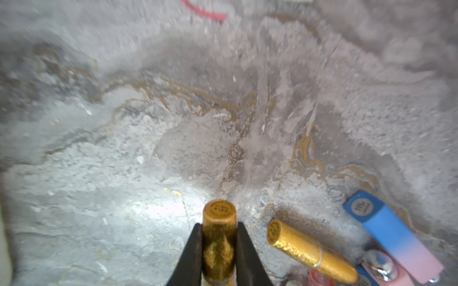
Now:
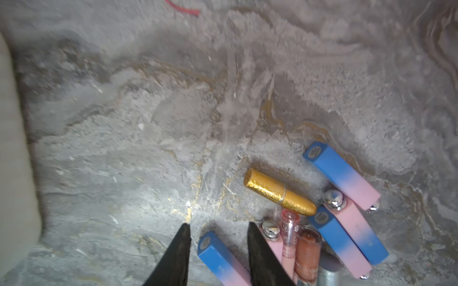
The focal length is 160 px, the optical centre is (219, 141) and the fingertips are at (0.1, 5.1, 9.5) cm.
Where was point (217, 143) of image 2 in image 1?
[236, 185]
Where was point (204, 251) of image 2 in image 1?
out of view
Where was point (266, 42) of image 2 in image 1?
[310, 62]
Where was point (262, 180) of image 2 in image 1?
[293, 239]
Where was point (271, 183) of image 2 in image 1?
[304, 244]
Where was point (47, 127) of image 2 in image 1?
[20, 154]
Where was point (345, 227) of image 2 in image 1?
out of view
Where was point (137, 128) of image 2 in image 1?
[136, 162]
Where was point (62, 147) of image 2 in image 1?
[39, 179]
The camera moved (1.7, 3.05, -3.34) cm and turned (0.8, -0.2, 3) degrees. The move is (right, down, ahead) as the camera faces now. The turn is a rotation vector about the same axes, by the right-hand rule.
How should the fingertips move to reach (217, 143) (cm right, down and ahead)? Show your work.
Same point in image 1: (236, 185)
Lens distortion: small
Corrected for the turn = (236, 185) rotated by (-0.8, 0.2, -3) degrees = (239, 186)
Parallax in y = 186 - 143 = 43 px
Pixels from centre = 186 - 141 = 45 px
Depth = (focal length · move down - pixels from centre · move ahead) / parallax = (160 · 3.05 - 45 · (-3.34)) / 43 = (488 - (-150.3)) / 43 = 638.3 / 43 = 14.8 cm
Right of the camera = (x - centre x) · depth / focal length = (217 - 219) · 14.8 / 160 = -0.2 cm
Down from the camera = (y - centre y) · depth / focal length = (143 - 141) · 14.8 / 160 = 0.2 cm
Offset = (right, down, depth) - fingertips = (-0.2, 0.2, 14.8) - (0.1, 5.1, 9.5) = (-0.3, -4.9, 5.3) cm
Between the fingers? no
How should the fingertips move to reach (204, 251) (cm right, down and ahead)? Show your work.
Same point in image 1: out of view, so can't triangulate
Depth by eye ≈ 15.2 cm
Right of the camera ≈ -1.5 cm
Down from the camera ≈ 9.8 cm
Offset = (right, down, depth) - fingertips = (-1.5, 9.8, 15.2) - (0.1, 5.1, 9.5) = (-1.6, 4.7, 5.7) cm
Between the fingers? no
